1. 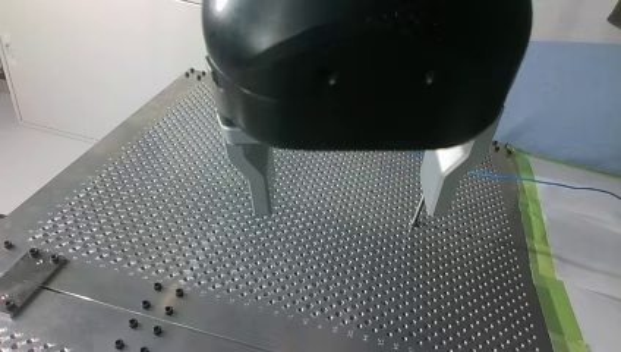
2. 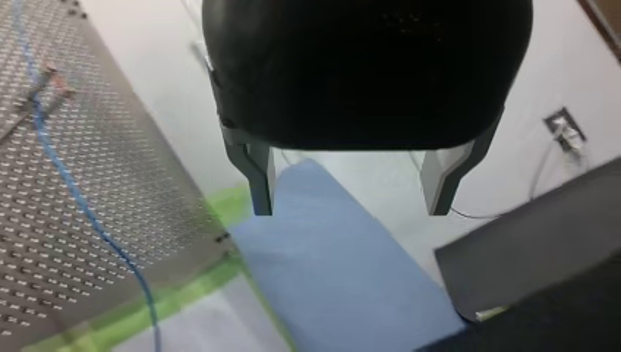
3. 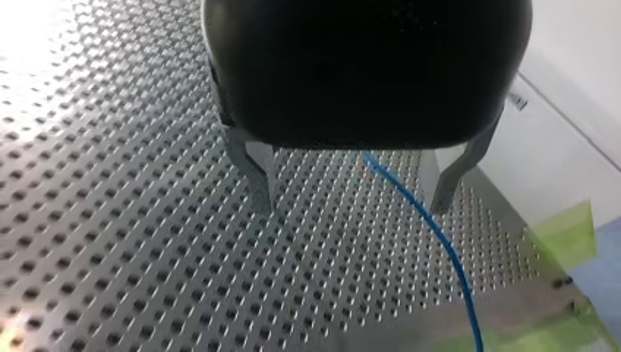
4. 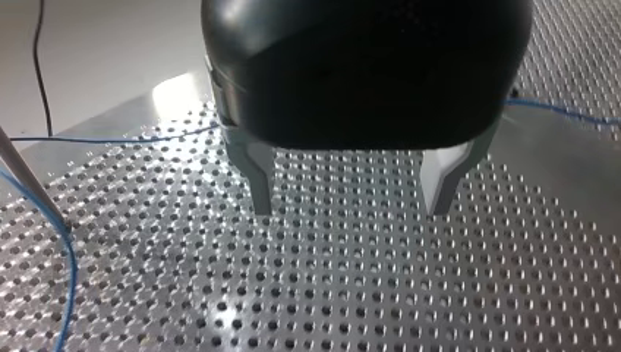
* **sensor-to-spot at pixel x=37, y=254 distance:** 38cm.
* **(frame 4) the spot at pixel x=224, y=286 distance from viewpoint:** 37cm.
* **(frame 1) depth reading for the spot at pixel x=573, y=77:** 130cm.
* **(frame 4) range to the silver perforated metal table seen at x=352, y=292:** 37cm.
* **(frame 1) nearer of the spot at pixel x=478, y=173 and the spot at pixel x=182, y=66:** The spot at pixel x=478, y=173.
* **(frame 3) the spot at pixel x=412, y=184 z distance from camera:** 57cm.
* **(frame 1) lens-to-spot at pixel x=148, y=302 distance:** 56cm.
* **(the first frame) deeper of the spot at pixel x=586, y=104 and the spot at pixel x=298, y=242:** The spot at pixel x=586, y=104.
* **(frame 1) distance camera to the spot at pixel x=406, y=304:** 63cm.
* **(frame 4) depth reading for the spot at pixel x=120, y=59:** 56cm.
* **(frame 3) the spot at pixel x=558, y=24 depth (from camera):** 112cm.
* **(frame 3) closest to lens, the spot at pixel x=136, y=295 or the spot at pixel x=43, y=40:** The spot at pixel x=136, y=295.
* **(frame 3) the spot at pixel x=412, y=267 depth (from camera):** 46cm.
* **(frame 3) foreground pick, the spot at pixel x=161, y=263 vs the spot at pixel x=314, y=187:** The spot at pixel x=161, y=263.
